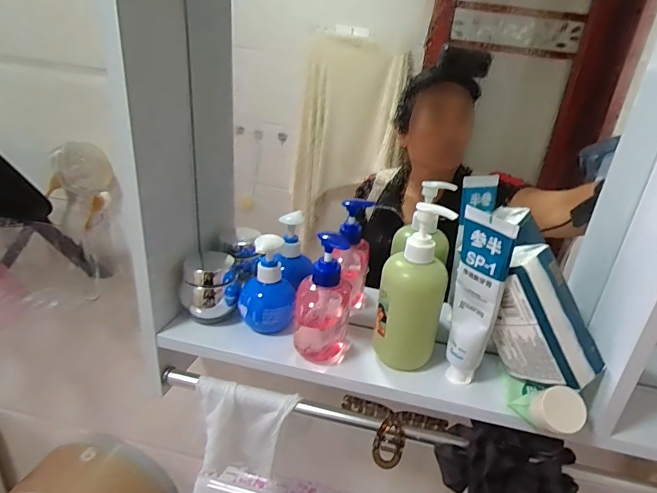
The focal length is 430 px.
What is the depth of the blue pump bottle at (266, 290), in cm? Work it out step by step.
Opposite edges: (276, 234), (261, 333)
Physical size: about 11.9 cm
Apparent size = sqrt((276 - 261)^2 + (333 - 234)^2) = 100 px
Distance = focal length * physical size / apparent size = 430 * 11.9 / 100 = 51.2 cm
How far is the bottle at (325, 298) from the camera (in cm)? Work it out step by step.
Opposite edges: (327, 231), (319, 364)
Physical size: about 14.6 cm
Apparent size = sqrt((327 - 319)^2 + (364 - 231)^2) = 133 px
Distance = focal length * physical size / apparent size = 430 * 14.6 / 133 = 47.2 cm
